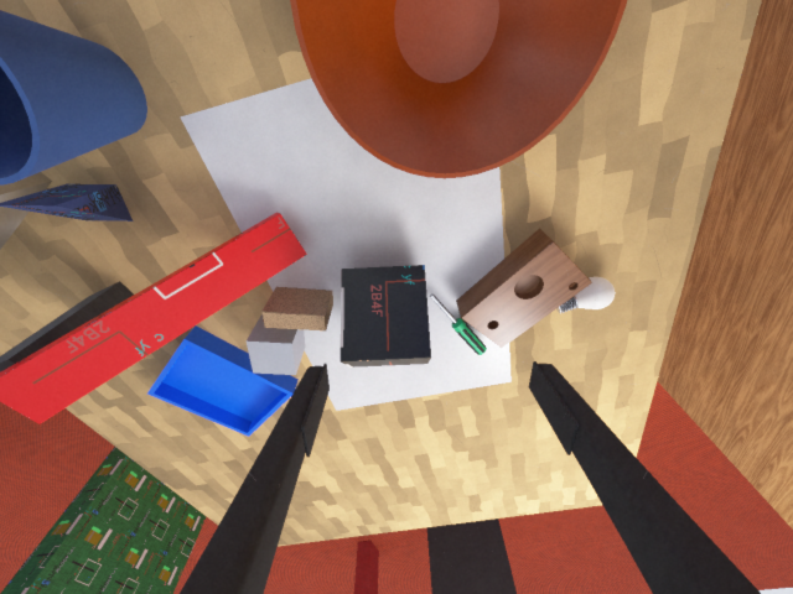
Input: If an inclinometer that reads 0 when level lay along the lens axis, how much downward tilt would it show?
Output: 57°
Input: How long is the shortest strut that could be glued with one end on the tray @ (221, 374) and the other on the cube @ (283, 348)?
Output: 2.6 cm
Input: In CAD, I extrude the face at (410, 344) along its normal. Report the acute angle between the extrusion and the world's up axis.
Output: 51°
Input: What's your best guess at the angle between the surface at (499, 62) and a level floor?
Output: 42°
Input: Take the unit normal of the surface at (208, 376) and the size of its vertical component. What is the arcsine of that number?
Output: 90°
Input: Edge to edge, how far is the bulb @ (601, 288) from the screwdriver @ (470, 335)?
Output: 8.1 cm
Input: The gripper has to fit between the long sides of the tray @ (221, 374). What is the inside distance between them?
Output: 10.0 cm
